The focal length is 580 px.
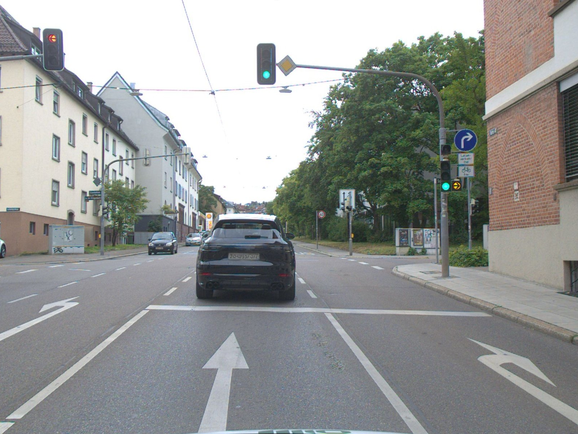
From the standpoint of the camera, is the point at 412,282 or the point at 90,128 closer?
the point at 412,282

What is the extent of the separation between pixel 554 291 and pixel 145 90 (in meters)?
17.8

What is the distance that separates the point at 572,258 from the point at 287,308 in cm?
631

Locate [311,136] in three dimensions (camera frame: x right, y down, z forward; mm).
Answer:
(2225, -7487, 57433)

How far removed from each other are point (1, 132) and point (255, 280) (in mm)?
28556

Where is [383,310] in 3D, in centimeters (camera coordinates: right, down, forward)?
(172, 161, 1064)

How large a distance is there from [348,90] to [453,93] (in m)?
21.7

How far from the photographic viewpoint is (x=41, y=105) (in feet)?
118

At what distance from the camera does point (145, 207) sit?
51456 millimetres

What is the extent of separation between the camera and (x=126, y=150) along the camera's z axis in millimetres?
59937

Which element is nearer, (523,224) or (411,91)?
(523,224)

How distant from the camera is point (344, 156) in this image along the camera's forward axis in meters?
40.3

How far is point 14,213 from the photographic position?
32974mm

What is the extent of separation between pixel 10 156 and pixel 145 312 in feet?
90.2

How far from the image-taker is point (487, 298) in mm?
11665

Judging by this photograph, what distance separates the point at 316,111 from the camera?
51.4 metres

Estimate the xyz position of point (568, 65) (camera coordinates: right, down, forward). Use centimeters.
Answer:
(592, -306, 1252)

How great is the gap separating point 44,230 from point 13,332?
101ft

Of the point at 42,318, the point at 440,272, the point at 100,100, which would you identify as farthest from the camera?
the point at 100,100

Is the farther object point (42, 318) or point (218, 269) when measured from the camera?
point (218, 269)

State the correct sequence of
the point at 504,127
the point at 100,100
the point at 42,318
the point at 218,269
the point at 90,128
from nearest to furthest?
1. the point at 42,318
2. the point at 218,269
3. the point at 504,127
4. the point at 90,128
5. the point at 100,100

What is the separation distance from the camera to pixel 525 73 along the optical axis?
14.5 metres

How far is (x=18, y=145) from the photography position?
109ft
